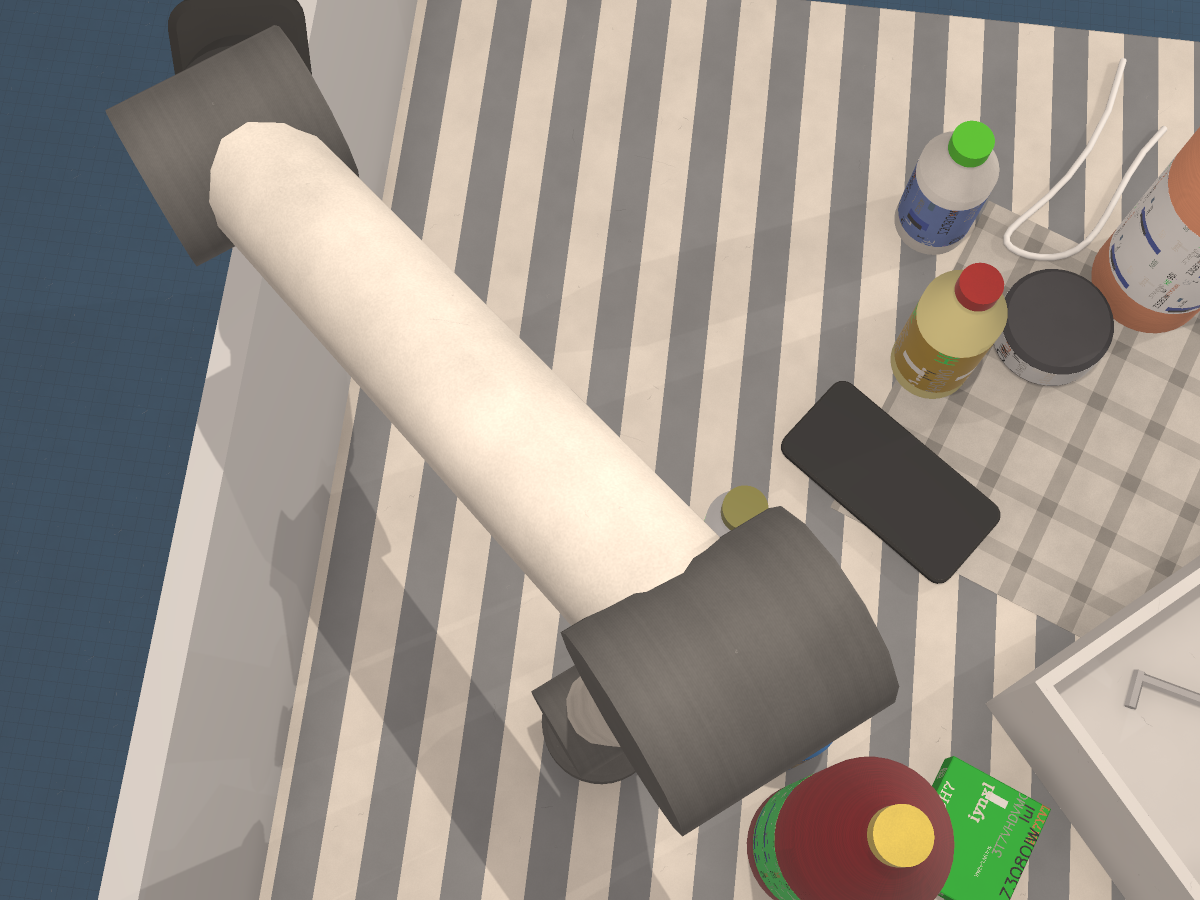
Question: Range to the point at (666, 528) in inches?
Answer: 15.4

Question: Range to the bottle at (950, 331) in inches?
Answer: 38.8

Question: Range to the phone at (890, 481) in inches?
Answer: 42.0

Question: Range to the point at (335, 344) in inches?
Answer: 18.0

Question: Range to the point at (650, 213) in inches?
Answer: 44.7

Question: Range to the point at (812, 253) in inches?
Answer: 44.4

